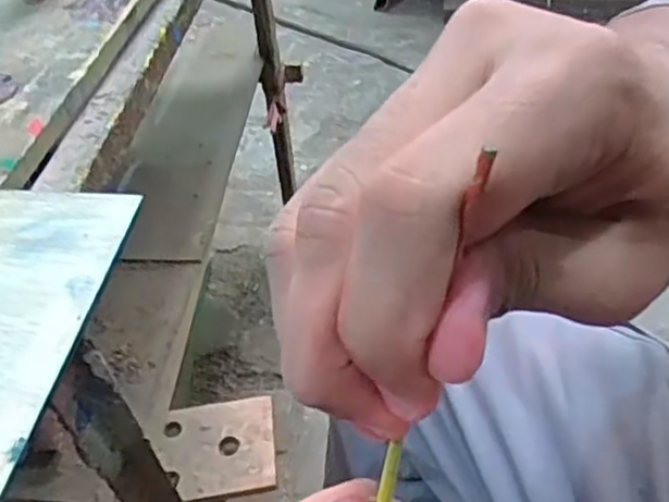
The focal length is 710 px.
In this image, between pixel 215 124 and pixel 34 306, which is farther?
pixel 215 124

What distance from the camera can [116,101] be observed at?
0.532m

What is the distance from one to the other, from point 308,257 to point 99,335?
0.643 metres

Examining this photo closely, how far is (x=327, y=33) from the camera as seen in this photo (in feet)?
6.079

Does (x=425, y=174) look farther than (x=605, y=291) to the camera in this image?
No

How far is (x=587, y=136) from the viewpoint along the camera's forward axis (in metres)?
0.116

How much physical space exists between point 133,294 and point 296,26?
1.267m

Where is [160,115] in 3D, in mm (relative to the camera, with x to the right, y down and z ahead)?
(-226, -177, 939)

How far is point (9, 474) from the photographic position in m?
0.302

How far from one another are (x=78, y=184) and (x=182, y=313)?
0.279 meters

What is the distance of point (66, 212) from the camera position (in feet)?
1.328

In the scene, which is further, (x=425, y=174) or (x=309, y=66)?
(x=309, y=66)

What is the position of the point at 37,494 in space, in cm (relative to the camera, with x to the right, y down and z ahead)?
(-25.1, 20.6, 62.5)

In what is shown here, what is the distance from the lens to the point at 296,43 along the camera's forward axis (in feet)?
5.817

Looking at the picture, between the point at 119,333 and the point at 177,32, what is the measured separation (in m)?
0.298

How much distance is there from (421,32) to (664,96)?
1.744 metres

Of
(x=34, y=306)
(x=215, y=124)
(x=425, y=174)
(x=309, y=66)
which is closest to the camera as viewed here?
(x=425, y=174)

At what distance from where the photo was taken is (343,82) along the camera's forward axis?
1.664 meters

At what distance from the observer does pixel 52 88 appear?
1.677ft

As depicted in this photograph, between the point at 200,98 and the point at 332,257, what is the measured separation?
89.1 centimetres

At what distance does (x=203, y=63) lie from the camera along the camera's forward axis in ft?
3.317

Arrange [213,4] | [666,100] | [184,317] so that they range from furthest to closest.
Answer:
[213,4]
[184,317]
[666,100]

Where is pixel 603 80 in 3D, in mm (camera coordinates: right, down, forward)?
(45, -29, 117)
